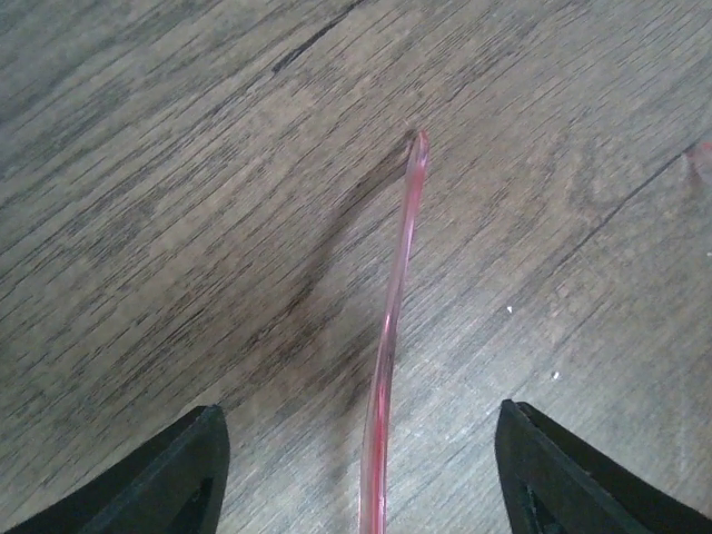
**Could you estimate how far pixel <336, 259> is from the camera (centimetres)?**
It's roughly 12.9 cm from the lens.

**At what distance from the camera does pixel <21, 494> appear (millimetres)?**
Somewhere near 113 mm.

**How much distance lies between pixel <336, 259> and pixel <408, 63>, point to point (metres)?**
Around 0.064 m, point to point.

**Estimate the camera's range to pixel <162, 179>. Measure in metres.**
Depth: 0.120 m.

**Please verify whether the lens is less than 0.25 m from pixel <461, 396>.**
yes

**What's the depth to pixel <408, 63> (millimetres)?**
That's 133 mm.

